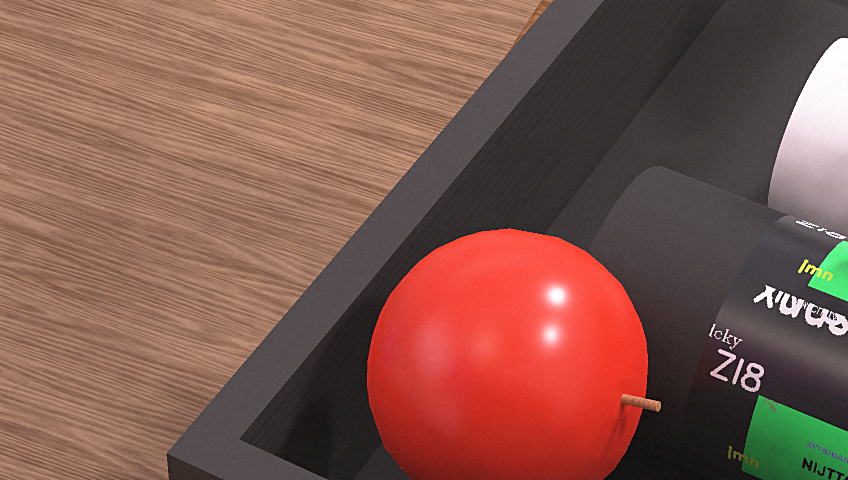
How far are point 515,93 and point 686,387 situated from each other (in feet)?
0.352

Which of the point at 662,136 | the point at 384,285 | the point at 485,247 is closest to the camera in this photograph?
the point at 485,247

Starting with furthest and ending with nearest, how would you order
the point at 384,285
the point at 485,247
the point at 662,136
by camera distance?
1. the point at 662,136
2. the point at 384,285
3. the point at 485,247

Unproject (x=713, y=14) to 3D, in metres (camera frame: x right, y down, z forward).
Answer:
(0.099, -0.077, 0.879)

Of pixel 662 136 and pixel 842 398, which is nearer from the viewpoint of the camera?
pixel 842 398

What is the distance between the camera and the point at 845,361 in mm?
671

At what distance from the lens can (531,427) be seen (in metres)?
0.633

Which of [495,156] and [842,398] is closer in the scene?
[842,398]

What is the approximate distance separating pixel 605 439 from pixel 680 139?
0.209 m

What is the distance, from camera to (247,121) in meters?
1.917

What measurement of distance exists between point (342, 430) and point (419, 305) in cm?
7.7

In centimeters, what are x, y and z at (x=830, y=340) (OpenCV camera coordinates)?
(10.6, 2.6, 67.4)

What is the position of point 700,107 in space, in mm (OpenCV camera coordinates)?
(91, -44, 847)

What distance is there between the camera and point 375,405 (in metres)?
0.655

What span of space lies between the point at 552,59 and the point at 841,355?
136 mm

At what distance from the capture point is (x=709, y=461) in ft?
2.293

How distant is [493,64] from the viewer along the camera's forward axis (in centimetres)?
196.6

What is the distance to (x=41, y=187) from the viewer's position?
186.3 centimetres

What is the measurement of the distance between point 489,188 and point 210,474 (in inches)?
5.76

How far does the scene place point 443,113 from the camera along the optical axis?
1926 mm

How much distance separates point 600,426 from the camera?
0.644m

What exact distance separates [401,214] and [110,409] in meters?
1.033
